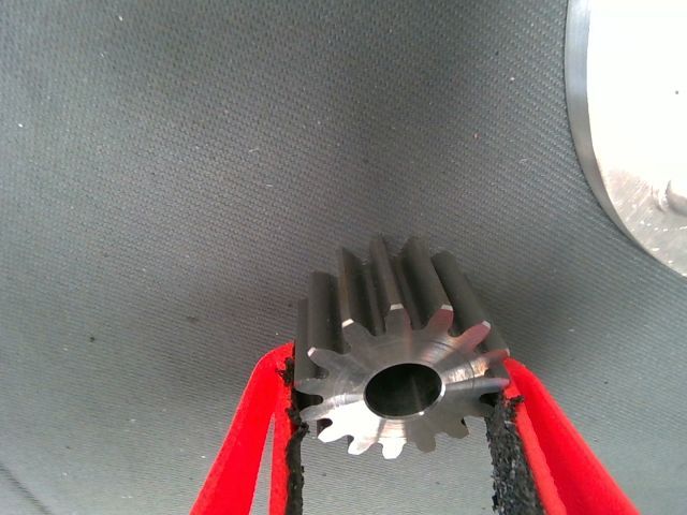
the gear measured width: 0.04 m
the gear camera range: 0.07 m
